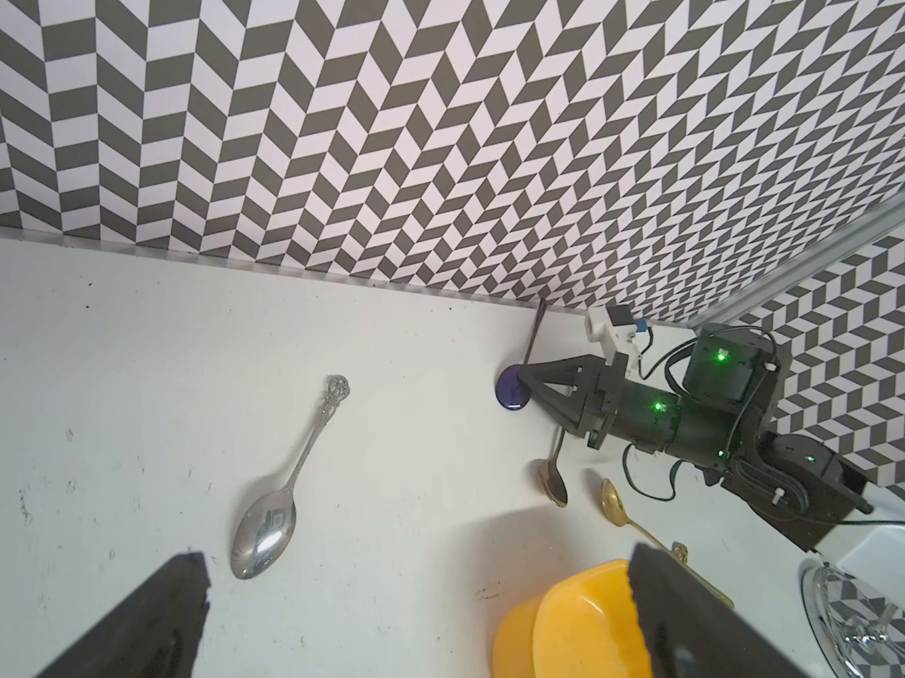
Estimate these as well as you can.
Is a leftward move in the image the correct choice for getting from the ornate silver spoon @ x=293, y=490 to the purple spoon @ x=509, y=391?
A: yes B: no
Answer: B
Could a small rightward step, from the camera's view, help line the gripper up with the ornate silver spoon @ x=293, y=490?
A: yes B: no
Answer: B
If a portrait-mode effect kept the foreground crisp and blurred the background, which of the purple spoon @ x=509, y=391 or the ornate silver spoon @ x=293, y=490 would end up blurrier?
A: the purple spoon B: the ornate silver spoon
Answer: A
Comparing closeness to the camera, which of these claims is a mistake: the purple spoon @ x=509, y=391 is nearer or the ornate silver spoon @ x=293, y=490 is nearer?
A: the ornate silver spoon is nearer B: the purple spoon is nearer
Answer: B
